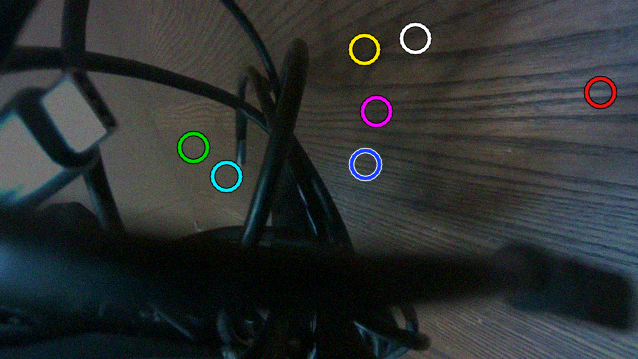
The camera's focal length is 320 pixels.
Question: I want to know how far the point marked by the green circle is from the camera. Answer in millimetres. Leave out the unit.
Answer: 520

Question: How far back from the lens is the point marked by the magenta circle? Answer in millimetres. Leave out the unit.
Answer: 158

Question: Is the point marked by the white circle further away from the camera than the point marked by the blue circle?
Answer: no

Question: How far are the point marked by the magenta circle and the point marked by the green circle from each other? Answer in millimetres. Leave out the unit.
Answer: 428

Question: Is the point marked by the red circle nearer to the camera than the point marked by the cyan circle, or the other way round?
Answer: point marked by the red circle

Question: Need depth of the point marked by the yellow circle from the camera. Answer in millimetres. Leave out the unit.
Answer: 148

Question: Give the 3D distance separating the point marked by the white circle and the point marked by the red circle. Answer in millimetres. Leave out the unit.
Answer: 62

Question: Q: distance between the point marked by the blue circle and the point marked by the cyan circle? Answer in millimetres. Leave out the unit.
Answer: 290

